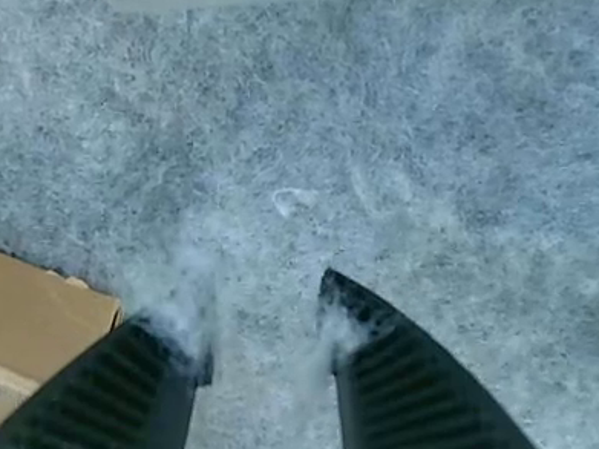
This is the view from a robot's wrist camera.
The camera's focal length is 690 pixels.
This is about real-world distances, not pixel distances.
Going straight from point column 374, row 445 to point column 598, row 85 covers 0.098 m.
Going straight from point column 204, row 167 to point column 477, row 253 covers 0.069 m.
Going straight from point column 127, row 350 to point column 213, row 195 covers 0.057 m.
